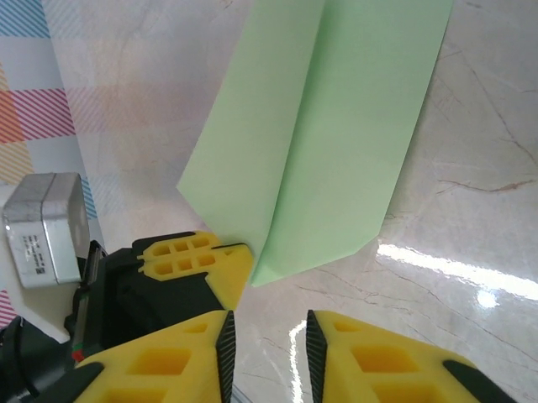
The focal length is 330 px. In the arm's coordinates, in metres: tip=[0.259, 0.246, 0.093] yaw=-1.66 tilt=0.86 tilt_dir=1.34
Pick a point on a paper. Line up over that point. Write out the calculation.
Paper: at (376, 49)
Where the gripper would land: (415, 237)
Gap right in the image ≈ -0.026 m
Gap up in the image ≈ 0.077 m
Image right, in the arm's axes = (cos(yaw), sin(yaw)) = (cos(-1.66), sin(-1.66)) = (-0.089, -0.996)
Image up, in the arm's axes = (-sin(yaw), cos(yaw)) = (0.996, -0.089)
Move = gap right · image right + gap up · image up = -0.026 · (-0.089, -0.996) + 0.077 · (0.996, -0.089) = (0.079, 0.019) m
Target = tip + move = (0.259, 0.246) + (0.079, 0.019) = (0.338, 0.265) m
Length of the move = √(0.079² + 0.019²) = 0.081 m
Already lined up (within 0.02 m)? 0.081 ≥ 0.02, so no
